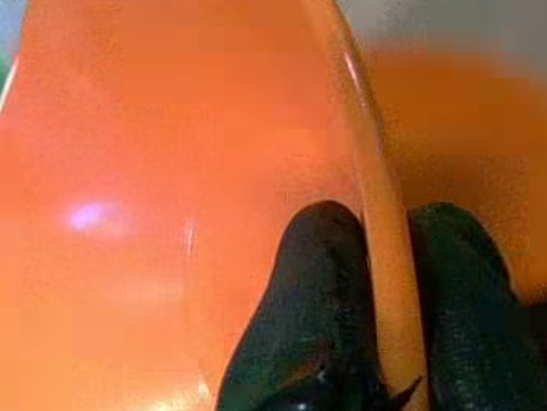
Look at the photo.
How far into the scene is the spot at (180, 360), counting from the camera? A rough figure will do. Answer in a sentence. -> It's roughly 203 mm from the lens.
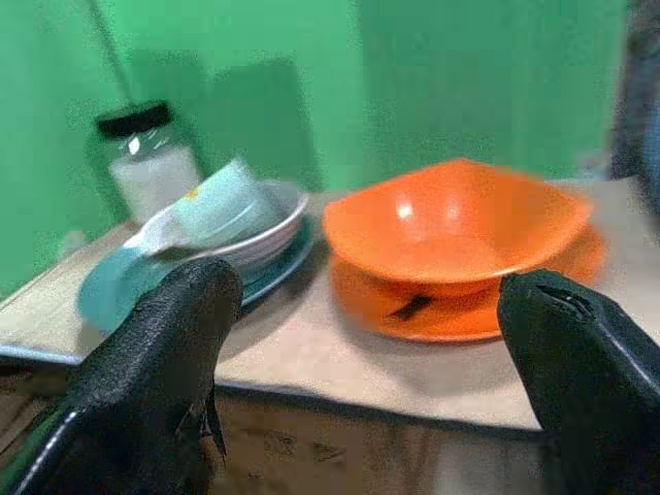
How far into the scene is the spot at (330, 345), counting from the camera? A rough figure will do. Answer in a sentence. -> It's roughly 315 mm from the lens.
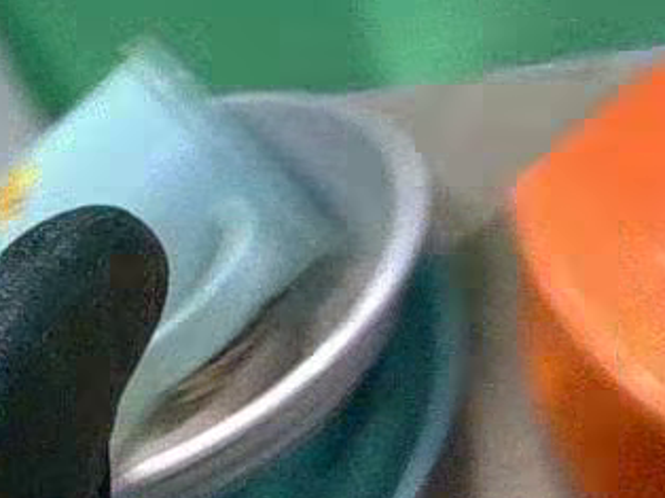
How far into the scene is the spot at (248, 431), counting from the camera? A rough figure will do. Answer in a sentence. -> It's roughly 186 mm from the lens.
